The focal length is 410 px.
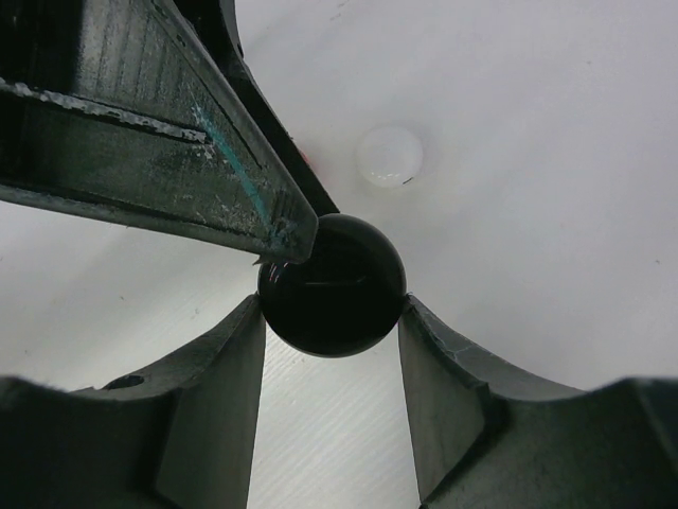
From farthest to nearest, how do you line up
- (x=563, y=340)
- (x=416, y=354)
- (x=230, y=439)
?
(x=563, y=340) > (x=416, y=354) > (x=230, y=439)

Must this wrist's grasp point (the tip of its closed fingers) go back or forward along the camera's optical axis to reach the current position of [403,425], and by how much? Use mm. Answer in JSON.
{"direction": "forward", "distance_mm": 119}

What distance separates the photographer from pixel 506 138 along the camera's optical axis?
309mm

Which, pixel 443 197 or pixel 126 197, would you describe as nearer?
pixel 126 197

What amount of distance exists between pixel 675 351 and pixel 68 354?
428mm

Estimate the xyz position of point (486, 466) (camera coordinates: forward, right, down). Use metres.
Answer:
(0.064, 0.023, 0.033)

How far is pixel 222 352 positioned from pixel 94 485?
4.5cm

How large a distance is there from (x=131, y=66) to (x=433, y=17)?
1.081 ft

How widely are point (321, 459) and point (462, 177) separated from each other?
221 mm

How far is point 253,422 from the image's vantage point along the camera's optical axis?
11.7 centimetres

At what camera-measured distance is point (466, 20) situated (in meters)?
0.34

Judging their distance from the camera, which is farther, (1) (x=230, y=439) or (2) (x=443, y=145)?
(2) (x=443, y=145)

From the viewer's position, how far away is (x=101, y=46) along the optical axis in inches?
3.62

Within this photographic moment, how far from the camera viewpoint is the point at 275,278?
5.07 inches

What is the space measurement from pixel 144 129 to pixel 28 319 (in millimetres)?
334

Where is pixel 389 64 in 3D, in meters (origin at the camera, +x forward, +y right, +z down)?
(0.346, 0.042, -0.161)

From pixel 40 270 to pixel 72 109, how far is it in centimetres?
32.5

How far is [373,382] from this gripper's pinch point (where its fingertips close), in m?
0.15

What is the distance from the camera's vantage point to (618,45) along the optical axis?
1.031 ft

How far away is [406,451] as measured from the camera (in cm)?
26.4

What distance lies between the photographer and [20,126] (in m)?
0.09

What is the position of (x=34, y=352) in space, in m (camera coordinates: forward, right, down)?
(0.330, -0.246, 0.078)

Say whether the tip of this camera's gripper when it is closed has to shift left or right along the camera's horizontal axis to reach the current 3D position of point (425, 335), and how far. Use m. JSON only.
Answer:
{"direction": "right", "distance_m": 0.023}

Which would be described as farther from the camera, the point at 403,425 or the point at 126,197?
the point at 403,425

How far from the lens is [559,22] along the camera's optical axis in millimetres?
328

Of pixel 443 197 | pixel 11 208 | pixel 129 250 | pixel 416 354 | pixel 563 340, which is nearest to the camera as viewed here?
pixel 416 354

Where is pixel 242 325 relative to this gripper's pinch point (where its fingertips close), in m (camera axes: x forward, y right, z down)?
(-0.039, -0.024, 0.002)
